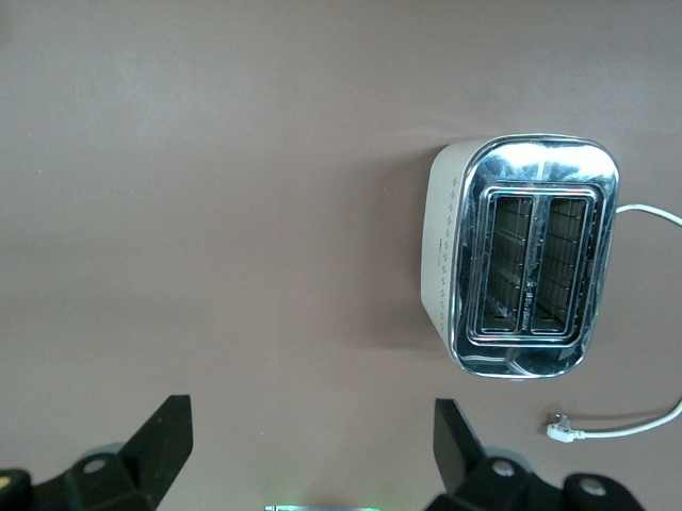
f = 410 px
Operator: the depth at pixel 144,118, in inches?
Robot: 21.1 in
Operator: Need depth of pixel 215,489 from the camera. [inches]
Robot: 26.4 in
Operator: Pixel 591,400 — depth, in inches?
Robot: 25.3 in
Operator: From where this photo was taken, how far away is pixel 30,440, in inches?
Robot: 25.3 in
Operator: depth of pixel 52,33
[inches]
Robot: 20.2 in
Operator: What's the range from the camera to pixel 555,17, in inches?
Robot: 20.3 in
